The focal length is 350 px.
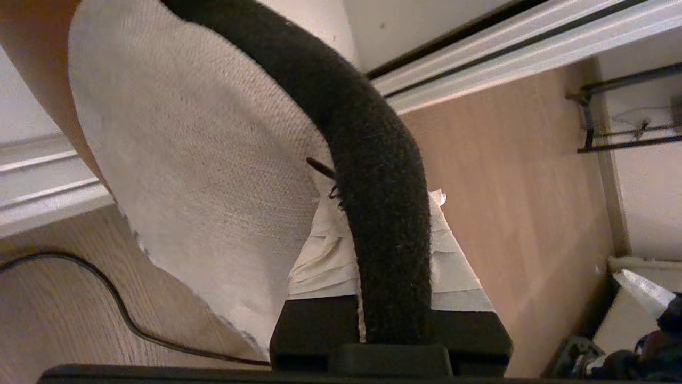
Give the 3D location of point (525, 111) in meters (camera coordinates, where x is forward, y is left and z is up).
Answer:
(1.445, -0.772, 0.356)

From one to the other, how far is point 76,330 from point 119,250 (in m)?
0.120

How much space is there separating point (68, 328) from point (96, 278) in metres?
0.072

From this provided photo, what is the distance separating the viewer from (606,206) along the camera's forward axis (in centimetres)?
185.1

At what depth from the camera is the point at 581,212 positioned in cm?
165.7

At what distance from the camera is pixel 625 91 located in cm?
173.3

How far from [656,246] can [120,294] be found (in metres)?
2.313

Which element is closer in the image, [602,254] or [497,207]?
[497,207]

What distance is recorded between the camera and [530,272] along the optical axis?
131.3 centimetres

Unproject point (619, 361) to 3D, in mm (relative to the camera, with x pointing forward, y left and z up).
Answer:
(495, -402, -238)

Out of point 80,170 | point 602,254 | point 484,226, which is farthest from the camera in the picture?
point 602,254

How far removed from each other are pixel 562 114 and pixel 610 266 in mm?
837

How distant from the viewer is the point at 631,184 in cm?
179.5

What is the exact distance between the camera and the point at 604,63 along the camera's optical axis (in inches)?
69.95

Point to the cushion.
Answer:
[373, 175]

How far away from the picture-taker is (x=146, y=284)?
0.554 meters

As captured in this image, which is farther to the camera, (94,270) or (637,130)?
(637,130)

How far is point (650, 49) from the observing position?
5.338 ft
